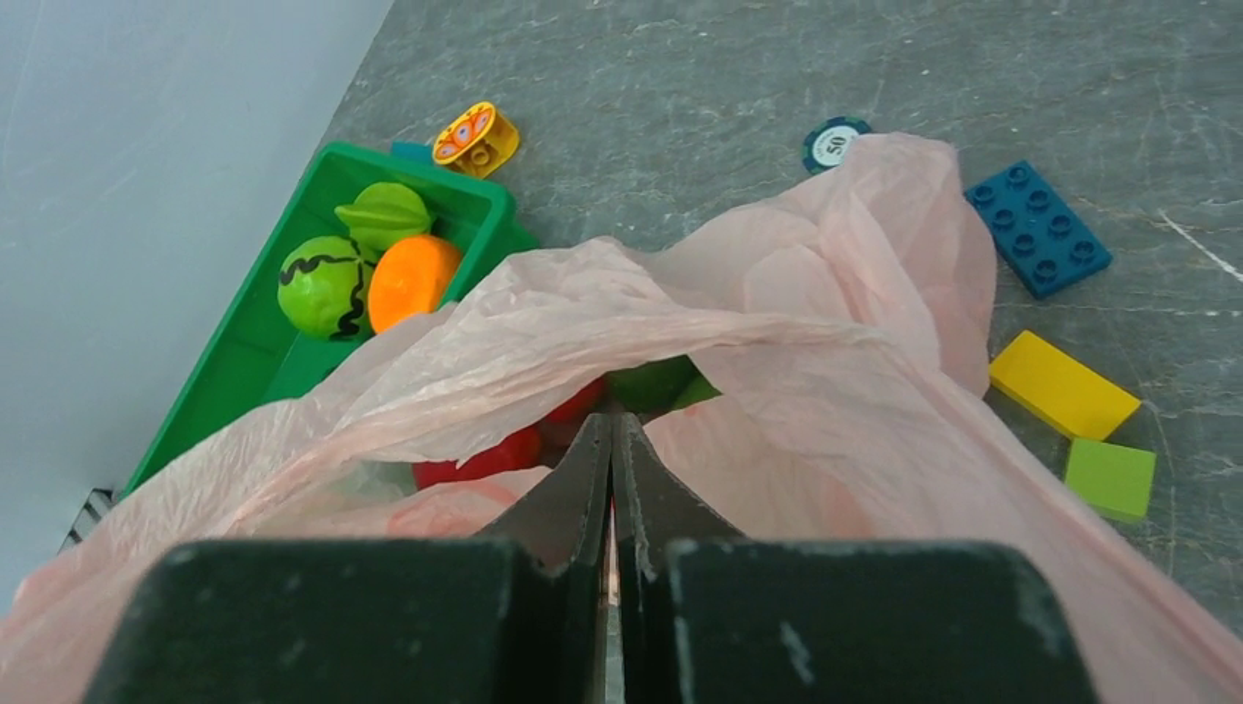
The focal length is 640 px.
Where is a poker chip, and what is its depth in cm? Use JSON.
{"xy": [825, 145], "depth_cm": 36.3}
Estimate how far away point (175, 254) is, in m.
0.659
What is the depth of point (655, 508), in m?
0.088
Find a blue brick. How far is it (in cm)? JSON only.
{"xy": [1054, 255], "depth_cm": 28.1}
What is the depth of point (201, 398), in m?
0.515
